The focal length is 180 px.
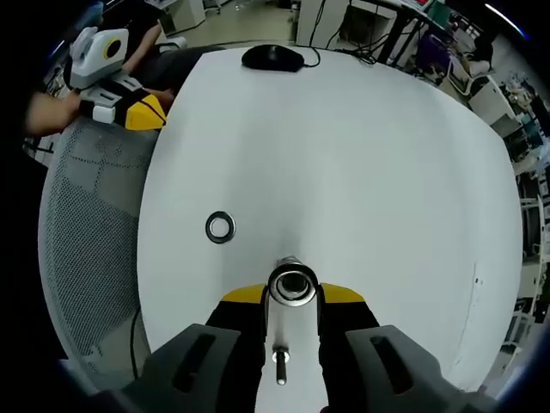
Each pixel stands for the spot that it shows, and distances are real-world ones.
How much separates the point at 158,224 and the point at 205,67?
312 millimetres

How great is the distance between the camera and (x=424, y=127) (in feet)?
0.821

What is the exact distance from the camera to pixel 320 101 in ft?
0.799

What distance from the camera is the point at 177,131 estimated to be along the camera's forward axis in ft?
0.736

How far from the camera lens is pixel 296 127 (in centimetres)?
22.9

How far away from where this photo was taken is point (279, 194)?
0.208 metres

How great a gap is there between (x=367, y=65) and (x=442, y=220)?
1.139 feet

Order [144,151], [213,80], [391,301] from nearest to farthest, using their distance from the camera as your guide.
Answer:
[391,301] < [144,151] < [213,80]

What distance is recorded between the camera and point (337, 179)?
21.5cm

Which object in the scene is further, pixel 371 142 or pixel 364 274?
pixel 371 142

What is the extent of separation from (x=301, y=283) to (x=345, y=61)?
40.9 centimetres

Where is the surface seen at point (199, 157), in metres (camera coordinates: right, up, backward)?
(-0.114, 0.063, -0.215)

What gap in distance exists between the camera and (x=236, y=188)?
20.7cm

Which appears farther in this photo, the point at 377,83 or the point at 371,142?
the point at 377,83

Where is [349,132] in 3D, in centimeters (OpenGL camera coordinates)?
(9.0, 10.5, -23.2)

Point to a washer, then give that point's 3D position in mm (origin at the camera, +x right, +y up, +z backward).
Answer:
[292,284], at (5, -58, -126)

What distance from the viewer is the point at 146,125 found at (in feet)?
0.470

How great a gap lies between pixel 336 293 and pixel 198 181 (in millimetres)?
197
